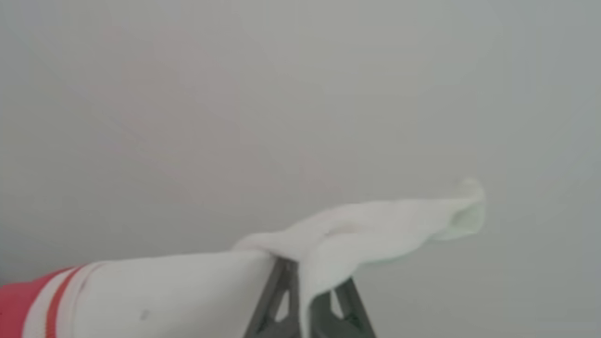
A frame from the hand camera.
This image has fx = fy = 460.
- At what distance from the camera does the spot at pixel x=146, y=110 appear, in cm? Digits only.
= 34.6
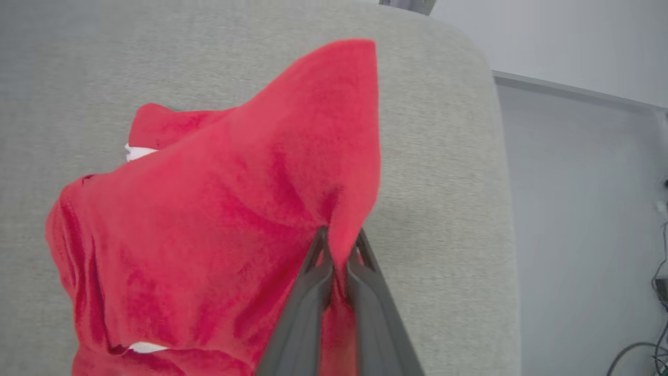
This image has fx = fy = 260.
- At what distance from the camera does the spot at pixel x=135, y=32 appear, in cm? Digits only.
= 26.2
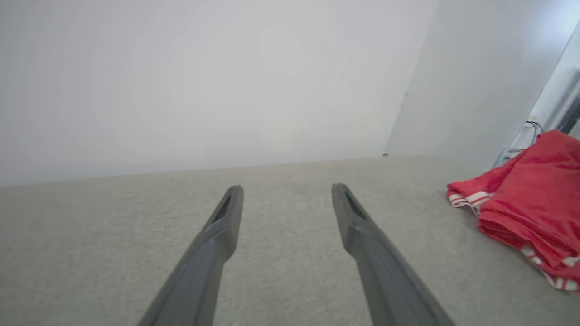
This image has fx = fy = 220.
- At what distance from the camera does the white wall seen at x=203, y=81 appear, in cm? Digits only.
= 45.0
